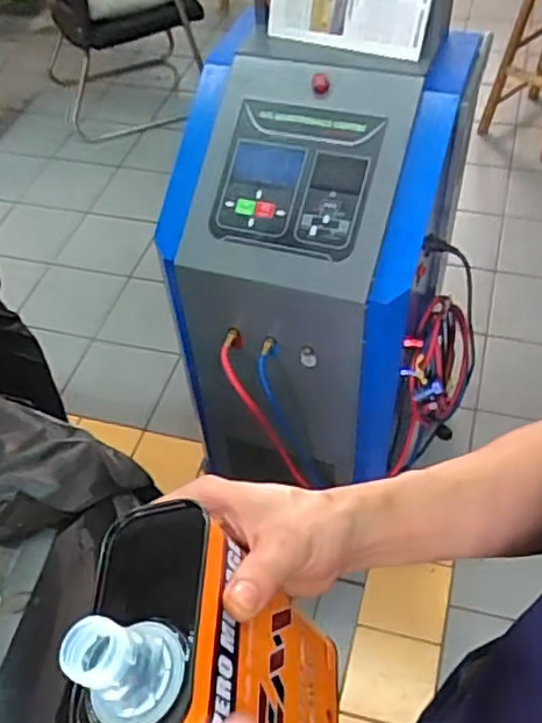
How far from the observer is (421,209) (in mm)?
1231

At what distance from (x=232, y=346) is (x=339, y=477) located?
377 millimetres

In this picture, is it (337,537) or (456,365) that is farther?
(456,365)

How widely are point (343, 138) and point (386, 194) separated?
11.5 centimetres

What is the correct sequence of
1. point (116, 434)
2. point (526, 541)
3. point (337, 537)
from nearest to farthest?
point (337, 537) → point (526, 541) → point (116, 434)

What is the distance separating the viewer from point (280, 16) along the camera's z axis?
1.267 m

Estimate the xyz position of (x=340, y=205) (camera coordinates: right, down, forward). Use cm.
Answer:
(11.2, -25.0, 116.0)

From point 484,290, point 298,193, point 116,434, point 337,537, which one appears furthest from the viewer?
point 484,290

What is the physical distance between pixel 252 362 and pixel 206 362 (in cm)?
11.5

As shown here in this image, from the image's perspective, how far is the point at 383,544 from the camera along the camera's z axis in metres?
0.439

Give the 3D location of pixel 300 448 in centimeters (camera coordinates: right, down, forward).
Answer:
(6.0, 17.6, 140.7)

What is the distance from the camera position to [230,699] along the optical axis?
12.26 inches

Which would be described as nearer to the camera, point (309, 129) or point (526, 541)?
point (526, 541)

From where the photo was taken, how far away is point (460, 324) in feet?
4.818

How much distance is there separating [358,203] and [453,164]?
0.228 meters

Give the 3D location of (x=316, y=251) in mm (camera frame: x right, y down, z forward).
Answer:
(75, -175, 1158)

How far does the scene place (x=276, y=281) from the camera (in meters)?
1.157

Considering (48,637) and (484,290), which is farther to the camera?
(484,290)

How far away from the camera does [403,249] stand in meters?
1.224

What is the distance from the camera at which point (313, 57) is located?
124.4 centimetres

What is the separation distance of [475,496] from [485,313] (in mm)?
1908

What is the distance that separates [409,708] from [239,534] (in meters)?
1.356

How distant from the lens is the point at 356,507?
421mm
